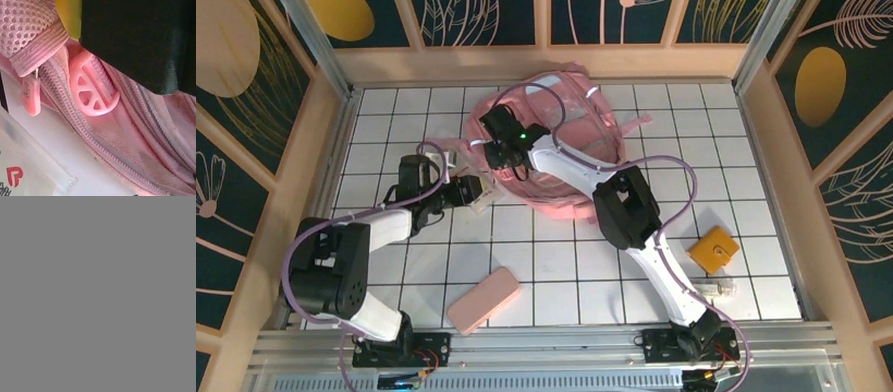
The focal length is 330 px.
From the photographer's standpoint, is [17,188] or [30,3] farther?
[17,188]

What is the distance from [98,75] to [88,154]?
2.56 inches

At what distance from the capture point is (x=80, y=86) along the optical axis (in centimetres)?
15.0

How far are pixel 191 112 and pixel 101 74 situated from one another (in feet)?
0.214

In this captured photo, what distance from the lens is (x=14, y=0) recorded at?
122 mm

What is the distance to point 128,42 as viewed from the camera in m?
0.106

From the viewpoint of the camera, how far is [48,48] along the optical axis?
0.420 feet

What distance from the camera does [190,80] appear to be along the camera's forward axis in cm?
10.7

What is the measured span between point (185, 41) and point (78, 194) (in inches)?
4.63

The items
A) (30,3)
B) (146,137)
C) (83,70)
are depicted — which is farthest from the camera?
(146,137)

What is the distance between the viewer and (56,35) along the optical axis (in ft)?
0.425

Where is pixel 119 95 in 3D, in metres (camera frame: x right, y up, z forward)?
(0.010, 0.001, 0.166)

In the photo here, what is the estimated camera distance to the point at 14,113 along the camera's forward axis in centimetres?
17.1

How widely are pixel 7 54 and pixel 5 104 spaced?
0.048 m

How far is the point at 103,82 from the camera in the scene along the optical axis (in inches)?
6.19

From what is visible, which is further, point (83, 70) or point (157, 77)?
point (83, 70)

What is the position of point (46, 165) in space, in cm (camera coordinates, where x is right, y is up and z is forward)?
(-2.7, -3.6, 17.0)

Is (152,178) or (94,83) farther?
(152,178)

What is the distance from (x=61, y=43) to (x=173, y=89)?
49 millimetres

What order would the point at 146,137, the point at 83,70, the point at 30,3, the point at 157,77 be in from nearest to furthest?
the point at 157,77 < the point at 30,3 < the point at 83,70 < the point at 146,137

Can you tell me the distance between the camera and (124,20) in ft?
0.342

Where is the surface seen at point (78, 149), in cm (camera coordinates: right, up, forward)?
(-1.2, -3.1, 19.6)
